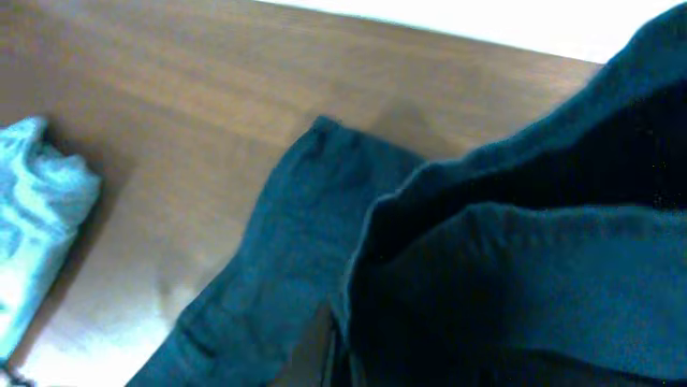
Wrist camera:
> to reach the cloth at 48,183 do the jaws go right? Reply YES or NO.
NO
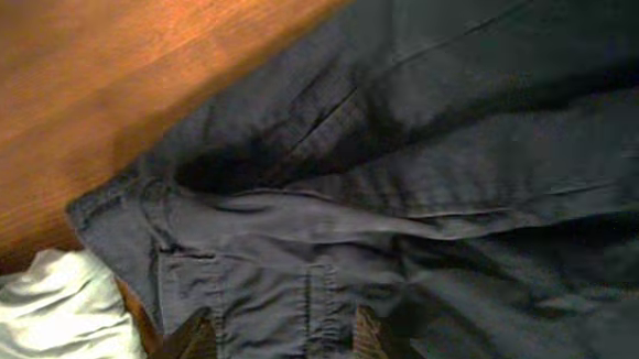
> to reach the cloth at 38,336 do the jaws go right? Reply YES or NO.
NO
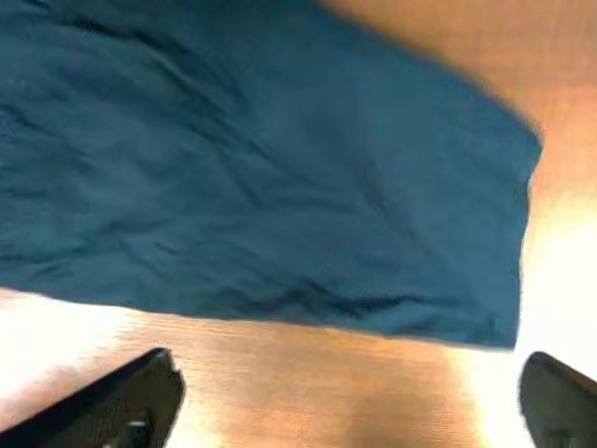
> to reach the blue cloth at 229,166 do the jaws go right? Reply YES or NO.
NO
